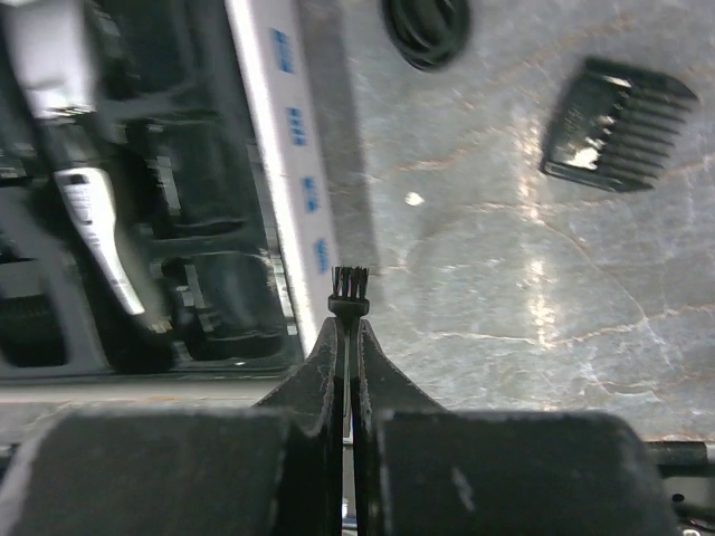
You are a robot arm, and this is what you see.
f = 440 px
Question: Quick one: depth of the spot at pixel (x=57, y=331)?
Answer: 231mm

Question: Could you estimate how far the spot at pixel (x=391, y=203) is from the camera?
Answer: 222mm

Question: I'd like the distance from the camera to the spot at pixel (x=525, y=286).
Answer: 222mm

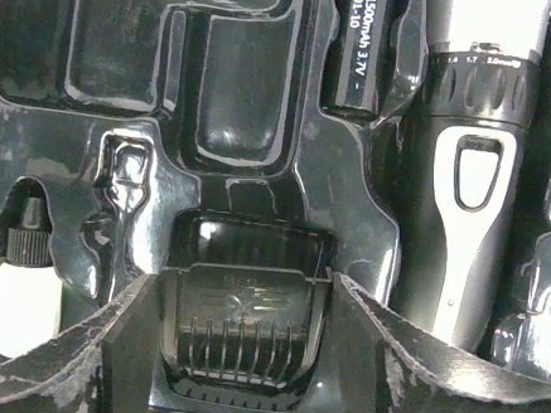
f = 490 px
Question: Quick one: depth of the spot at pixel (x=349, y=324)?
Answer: 121mm

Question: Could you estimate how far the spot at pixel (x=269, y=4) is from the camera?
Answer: 187mm

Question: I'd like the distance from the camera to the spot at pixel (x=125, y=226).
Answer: 155mm

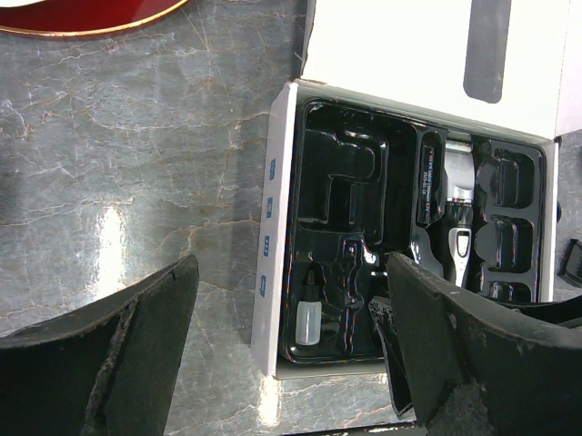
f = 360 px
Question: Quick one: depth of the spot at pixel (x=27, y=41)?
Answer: 246mm

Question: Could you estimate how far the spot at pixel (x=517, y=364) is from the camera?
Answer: 62mm

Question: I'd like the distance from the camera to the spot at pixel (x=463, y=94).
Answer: 294mm

